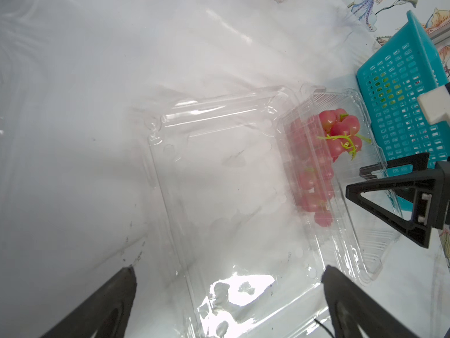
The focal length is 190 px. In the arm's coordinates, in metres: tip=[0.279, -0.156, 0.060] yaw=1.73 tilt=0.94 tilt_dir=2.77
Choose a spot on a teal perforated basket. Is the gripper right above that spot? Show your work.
Teal perforated basket: pixel (403, 71)
Going straight down, the gripper lands at: (189, 265)
Offset right in the image ≈ 0.339 m
Offset up in the image ≈ 0.267 m
Image right, in the arm's axes = (cos(yaw), sin(yaw)) = (cos(1.73), sin(1.73)) = (-0.159, 0.987)
Image up, in the arm's axes = (-sin(yaw), cos(yaw)) = (-0.987, -0.159)
Move = offset right × image right + offset up × image up = 0.339 × (-0.159, 0.987) + 0.267 × (-0.987, -0.159) = (-0.317, 0.292) m
Target = tip + move = (0.279, -0.156) + (-0.317, 0.292) = (-0.038, 0.136) m
Length of the move = √((-0.317)² + 0.292²) = 0.431 m
Lined up (within 0.02 m)? 0.431 ≥ 0.02, so no
